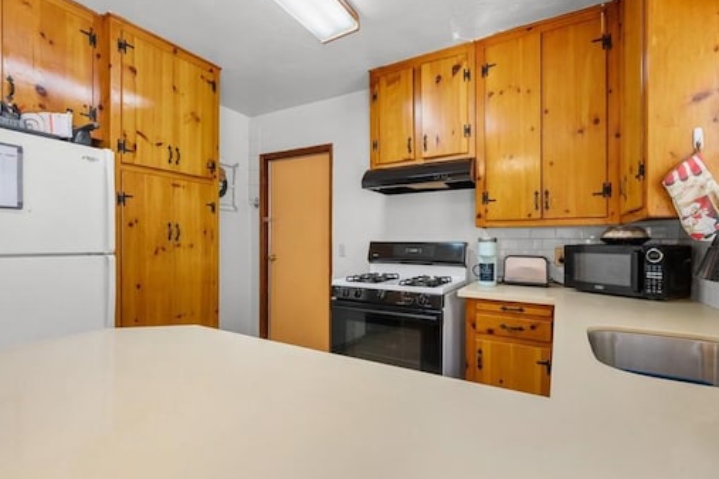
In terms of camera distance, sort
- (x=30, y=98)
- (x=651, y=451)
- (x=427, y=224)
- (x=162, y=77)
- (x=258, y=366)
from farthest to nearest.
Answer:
(x=427, y=224), (x=162, y=77), (x=30, y=98), (x=258, y=366), (x=651, y=451)

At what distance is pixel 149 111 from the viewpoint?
2.26 m

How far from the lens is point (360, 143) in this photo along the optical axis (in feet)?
10.2

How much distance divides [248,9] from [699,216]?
7.59ft

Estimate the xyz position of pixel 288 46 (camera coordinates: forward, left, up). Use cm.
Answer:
(237, 48, 130)

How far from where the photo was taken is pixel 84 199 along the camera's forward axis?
1.67m

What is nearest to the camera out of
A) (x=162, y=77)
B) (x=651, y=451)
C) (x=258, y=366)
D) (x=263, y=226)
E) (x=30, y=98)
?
(x=651, y=451)

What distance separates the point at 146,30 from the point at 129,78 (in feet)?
1.14

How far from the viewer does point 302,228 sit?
3.46 m

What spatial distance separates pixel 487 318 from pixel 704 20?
1565mm

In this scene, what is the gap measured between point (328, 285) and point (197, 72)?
6.60ft

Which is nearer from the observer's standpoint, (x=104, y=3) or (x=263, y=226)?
(x=104, y=3)

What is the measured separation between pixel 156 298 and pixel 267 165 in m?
1.82

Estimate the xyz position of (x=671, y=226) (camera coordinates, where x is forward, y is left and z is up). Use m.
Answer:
(2.13, -1.82, 0.08)

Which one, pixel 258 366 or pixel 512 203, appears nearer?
pixel 258 366

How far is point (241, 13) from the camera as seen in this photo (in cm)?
202

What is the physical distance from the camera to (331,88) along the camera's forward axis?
3.05 m

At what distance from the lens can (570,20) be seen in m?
2.11

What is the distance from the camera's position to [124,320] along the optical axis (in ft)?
6.84

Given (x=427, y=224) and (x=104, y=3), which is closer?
(x=104, y=3)

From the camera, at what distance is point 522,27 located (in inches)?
87.8

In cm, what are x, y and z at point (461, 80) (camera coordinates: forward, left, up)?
(242, -69, 108)

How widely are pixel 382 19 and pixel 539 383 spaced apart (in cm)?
224
